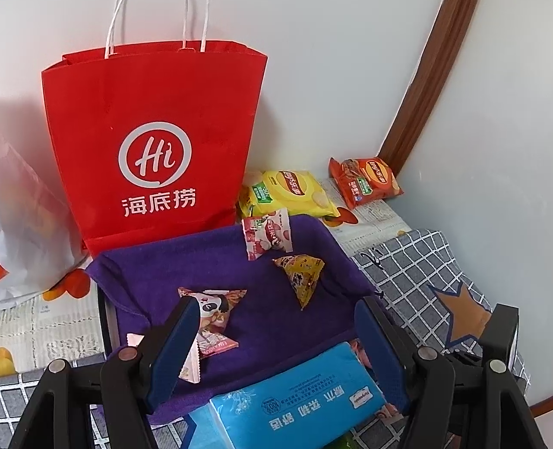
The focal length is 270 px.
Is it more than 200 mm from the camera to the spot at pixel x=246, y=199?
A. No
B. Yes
B
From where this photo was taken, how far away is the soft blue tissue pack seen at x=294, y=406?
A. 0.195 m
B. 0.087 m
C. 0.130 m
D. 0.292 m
A
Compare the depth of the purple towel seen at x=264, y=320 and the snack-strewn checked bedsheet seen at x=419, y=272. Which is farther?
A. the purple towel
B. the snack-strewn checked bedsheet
B
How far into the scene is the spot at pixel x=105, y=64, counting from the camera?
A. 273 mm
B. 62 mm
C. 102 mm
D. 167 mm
D
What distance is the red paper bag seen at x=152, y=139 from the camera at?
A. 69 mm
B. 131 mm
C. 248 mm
C
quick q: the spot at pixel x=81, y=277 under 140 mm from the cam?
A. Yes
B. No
B
